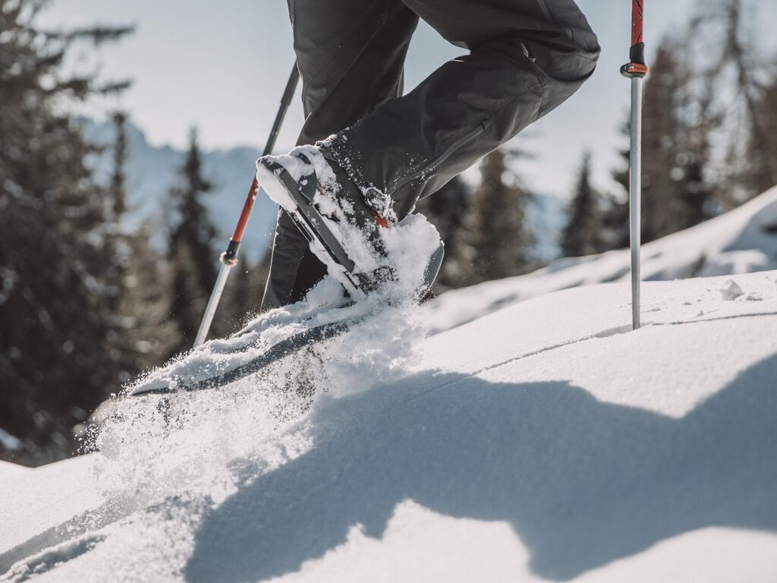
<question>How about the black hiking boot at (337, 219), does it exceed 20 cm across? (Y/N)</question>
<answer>N</answer>
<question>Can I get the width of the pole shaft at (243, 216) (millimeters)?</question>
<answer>Roughly 19 mm</answer>
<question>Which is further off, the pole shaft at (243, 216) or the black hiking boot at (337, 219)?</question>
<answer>The pole shaft</answer>
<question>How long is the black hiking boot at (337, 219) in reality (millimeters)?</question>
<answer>Roughly 319 mm</answer>
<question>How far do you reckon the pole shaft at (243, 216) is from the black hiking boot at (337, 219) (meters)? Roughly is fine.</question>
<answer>Roughly 0.63 m</answer>
